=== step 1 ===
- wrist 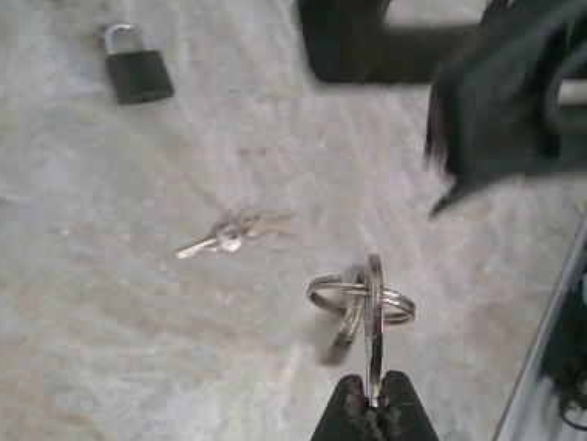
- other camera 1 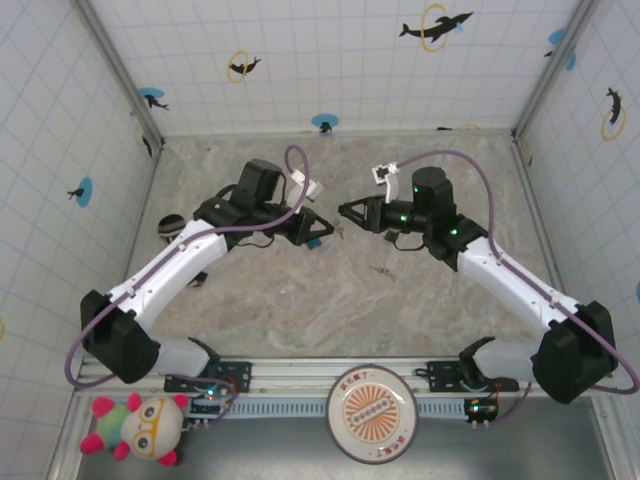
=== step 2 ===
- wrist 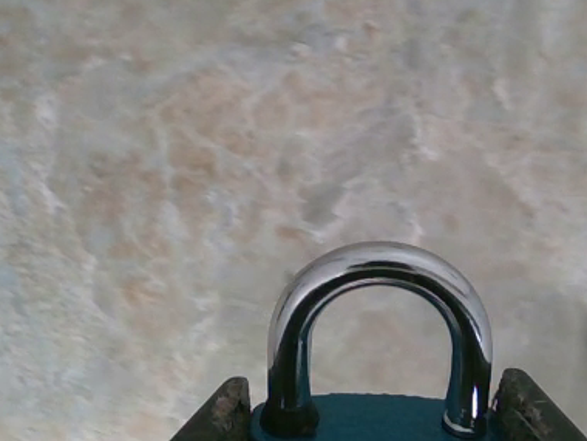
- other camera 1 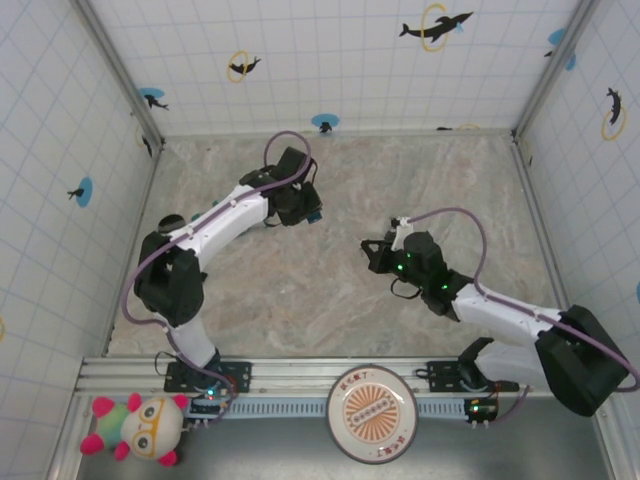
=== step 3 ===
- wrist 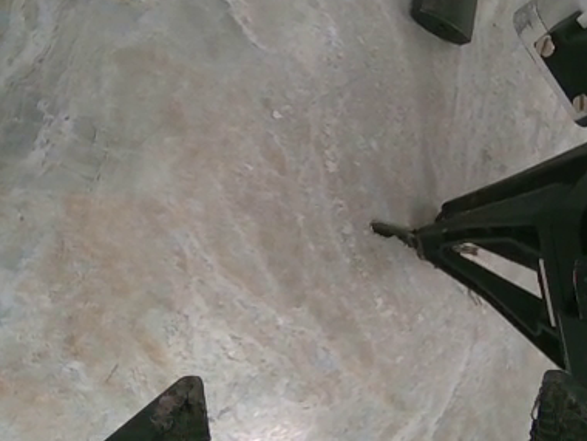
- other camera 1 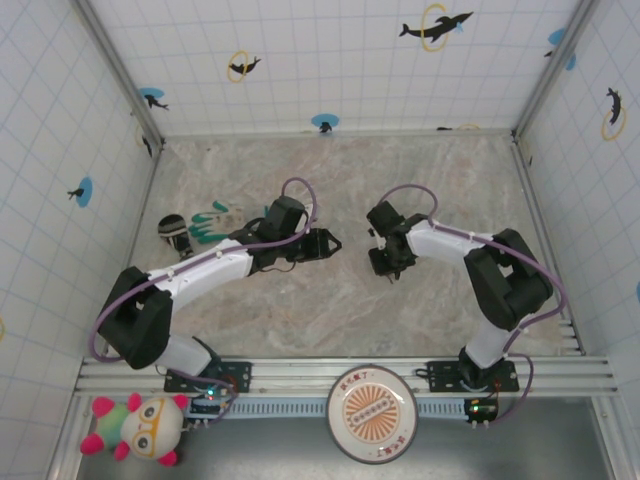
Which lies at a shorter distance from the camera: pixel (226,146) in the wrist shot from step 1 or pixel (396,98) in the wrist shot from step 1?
pixel (226,146) in the wrist shot from step 1

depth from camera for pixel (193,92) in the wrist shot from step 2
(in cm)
20.8 centimetres

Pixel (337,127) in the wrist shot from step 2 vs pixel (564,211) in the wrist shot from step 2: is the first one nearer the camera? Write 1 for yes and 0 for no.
1

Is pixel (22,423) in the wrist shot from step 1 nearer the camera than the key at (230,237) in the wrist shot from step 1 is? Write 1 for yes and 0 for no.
1

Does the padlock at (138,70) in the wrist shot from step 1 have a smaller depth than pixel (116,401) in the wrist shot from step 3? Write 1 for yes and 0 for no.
0

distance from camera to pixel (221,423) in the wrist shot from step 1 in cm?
32.6 centimetres

